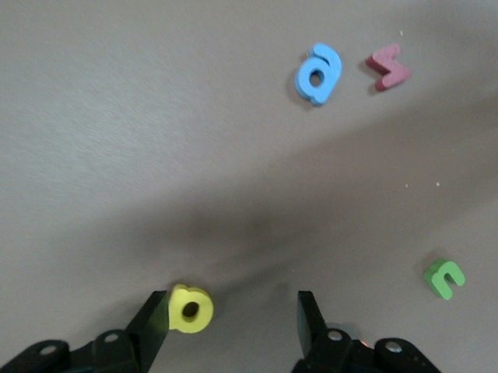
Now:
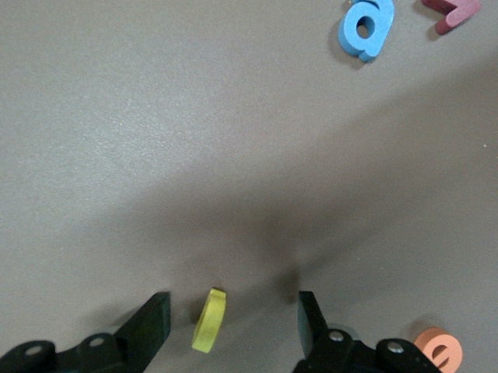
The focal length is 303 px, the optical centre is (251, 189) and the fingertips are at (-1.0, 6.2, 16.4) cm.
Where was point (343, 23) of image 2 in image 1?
[299, 72]
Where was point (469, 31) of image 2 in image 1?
[400, 93]
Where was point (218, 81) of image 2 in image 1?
[188, 106]
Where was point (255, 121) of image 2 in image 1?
[216, 144]
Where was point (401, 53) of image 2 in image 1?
[346, 102]
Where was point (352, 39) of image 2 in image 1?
[305, 86]
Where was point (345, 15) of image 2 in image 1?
[301, 66]
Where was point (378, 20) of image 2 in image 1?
[327, 74]
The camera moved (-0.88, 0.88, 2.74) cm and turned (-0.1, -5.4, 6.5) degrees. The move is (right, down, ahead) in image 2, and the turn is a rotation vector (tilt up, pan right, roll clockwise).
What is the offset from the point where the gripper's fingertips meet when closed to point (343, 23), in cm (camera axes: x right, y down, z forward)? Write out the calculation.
Same point in image 1: (299, 72)
Lens distortion: small
Without the rotation = (299, 72) rotated by (0.1, 5.4, -6.5) degrees = (315, 63)
Shift in y = 63 - 23 = 40 px
Pixels from centre = 63 - 189 = -126 px
Depth = (focal length * move down - pixels from centre * move ahead) / shift = (303 * 0.88 - (-126) * 2.74) / 40 = (266.64 - (-345.24)) / 40 = 611.88 / 40 = 15.3 cm
Right of the camera = (x - centre x) * depth / focal length = (343 - 251) * 15.3 / 303 = 4.6 cm
Down from the camera = (y - centre y) * depth / focal length = (23 - 189) * 15.3 / 303 = -8.4 cm
Offset = (right, down, depth) - fingertips = (4.6, -8.4, 15.3) - (-1.0, 6.2, 16.4) = (5.6, -14.6, -1.1) cm
If I closed now, would that point be between the fingertips? no
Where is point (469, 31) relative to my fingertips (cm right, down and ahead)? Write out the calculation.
Same point in image 1: (400, 93)
Lens distortion: small
Without the rotation = (400, 93) rotated by (0.1, 5.4, -6.5) degrees = (425, 69)
Shift in x = 425 - 469 = -44 px
Pixels from centre = 425 - 251 = 174 px
Depth = (focal length * move right - pixels from centre * move ahead) / shift = (303 * (-0.88) - 174 * 2.74) / (-44) = (-266.64 - 476.76) / (-44) = -743.4 / (-44) = 16.9 cm
Right of the camera ≈ 12.3 cm
Down from the camera ≈ -9.0 cm
Offset = (right, down, depth) - fingertips = (12.3, -9.0, 16.9) - (-1.0, 6.2, 16.4) = (13.3, -15.2, 0.5) cm
If I closed now, would that point be between the fingertips? no
